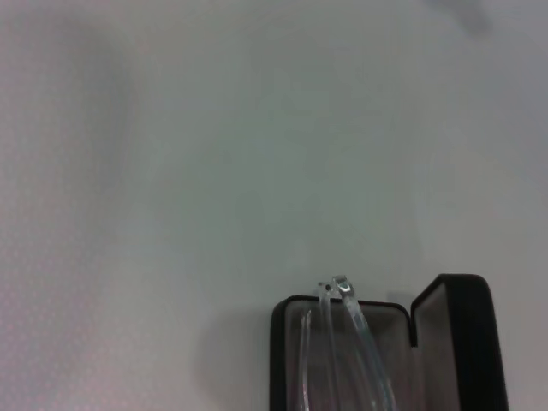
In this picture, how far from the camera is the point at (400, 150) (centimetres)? 26.6cm.
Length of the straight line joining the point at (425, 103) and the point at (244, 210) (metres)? Best guess: 0.119m.
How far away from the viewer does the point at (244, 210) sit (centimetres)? That's 23.0cm.
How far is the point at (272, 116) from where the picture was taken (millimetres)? The point at (272, 116) sits about 251mm away.
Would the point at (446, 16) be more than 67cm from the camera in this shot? no
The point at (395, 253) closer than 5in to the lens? no
